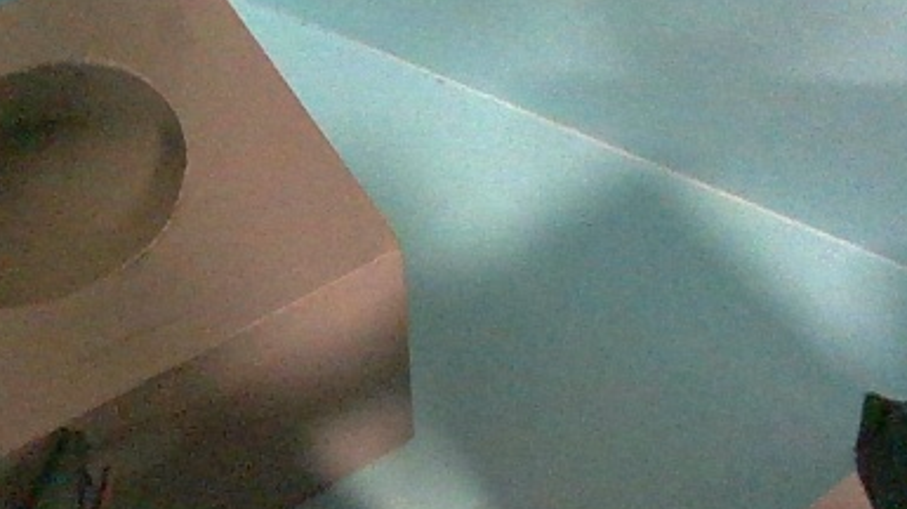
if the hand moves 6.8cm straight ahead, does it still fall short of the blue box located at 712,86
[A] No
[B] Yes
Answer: B
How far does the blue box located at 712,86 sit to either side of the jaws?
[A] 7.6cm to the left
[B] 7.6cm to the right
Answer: B
